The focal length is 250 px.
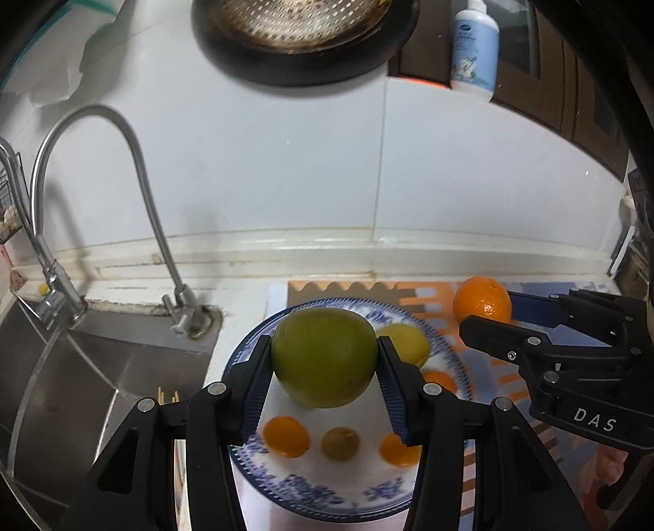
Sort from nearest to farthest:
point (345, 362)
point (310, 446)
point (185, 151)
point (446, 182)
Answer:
1. point (345, 362)
2. point (310, 446)
3. point (185, 151)
4. point (446, 182)

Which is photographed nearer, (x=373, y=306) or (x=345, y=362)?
(x=345, y=362)

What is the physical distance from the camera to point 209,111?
0.667 feet

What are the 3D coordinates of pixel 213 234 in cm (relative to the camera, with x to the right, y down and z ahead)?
(-14.3, -5.6, 30.1)

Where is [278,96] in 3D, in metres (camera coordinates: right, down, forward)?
(-0.046, -0.182, 0.201)

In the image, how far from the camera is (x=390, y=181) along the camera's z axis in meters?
0.264

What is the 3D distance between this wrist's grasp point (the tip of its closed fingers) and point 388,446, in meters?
0.099

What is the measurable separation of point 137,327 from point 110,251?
151mm

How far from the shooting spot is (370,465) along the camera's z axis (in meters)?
0.145

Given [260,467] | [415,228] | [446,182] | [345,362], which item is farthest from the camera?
[415,228]

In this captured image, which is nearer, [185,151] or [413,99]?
[413,99]

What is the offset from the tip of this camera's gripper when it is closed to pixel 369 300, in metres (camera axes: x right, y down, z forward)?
(0.050, -0.009, 0.140)

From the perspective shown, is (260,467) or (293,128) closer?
(260,467)

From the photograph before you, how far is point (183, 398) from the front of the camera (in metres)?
0.205

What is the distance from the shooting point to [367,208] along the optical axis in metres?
0.287

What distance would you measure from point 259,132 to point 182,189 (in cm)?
11.9

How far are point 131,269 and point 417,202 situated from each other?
424 mm

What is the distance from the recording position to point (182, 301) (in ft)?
0.789

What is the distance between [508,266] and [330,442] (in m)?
0.362

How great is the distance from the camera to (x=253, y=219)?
0.958 ft

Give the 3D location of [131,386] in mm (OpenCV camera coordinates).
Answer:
(-222, 126, 206)

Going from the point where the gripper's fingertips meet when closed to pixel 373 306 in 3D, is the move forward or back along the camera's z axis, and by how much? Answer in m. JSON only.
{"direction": "forward", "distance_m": 0.135}

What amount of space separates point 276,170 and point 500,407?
27.5 cm

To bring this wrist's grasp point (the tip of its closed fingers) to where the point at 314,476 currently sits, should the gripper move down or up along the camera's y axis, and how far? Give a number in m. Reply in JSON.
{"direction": "down", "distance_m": 0.107}

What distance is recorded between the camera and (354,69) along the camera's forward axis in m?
0.174

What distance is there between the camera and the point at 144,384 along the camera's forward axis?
211 millimetres

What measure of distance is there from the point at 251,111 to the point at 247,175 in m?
0.074
